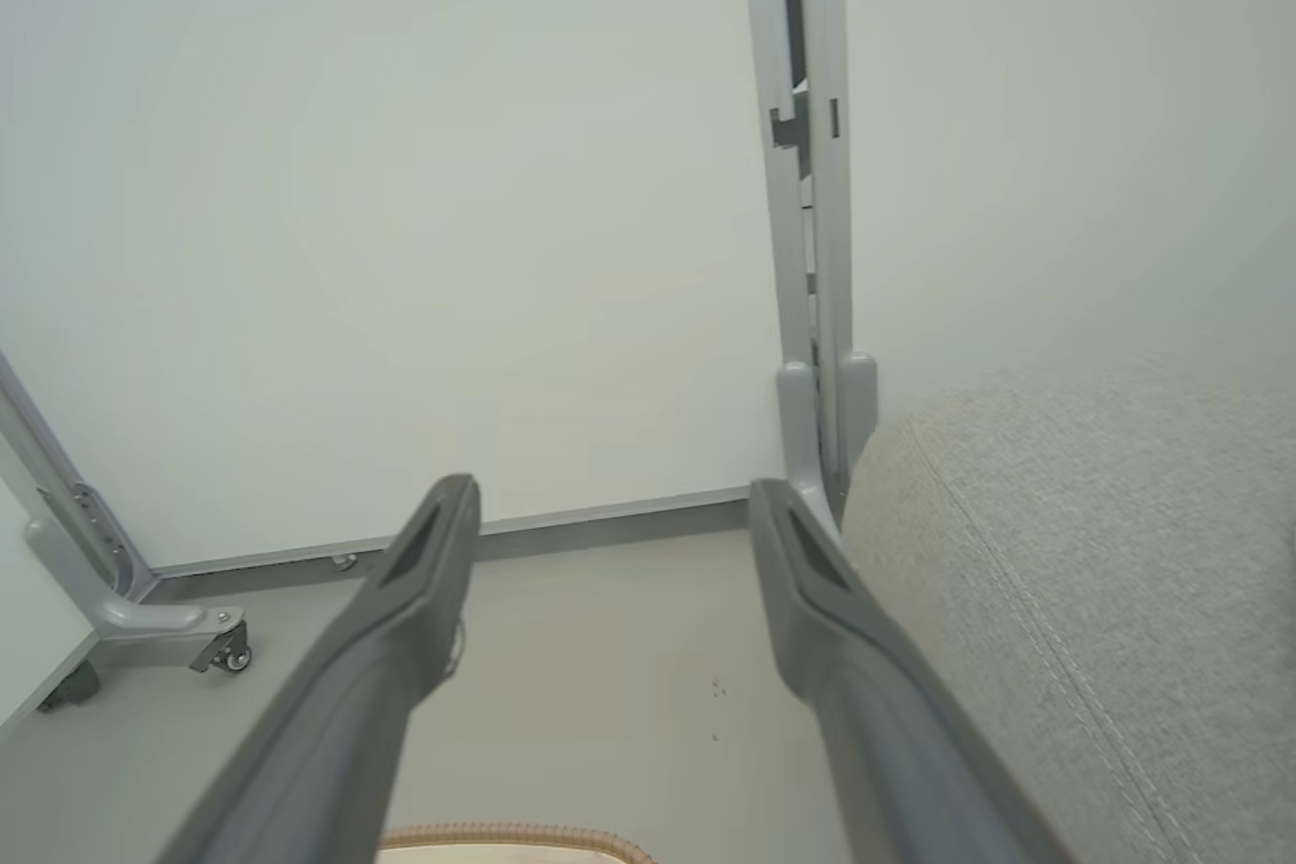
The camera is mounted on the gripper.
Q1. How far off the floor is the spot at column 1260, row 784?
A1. 0.334 m

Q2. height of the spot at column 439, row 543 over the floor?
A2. 0.515 m

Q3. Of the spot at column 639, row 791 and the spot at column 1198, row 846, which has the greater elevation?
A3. the spot at column 1198, row 846

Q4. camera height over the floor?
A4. 0.570 m

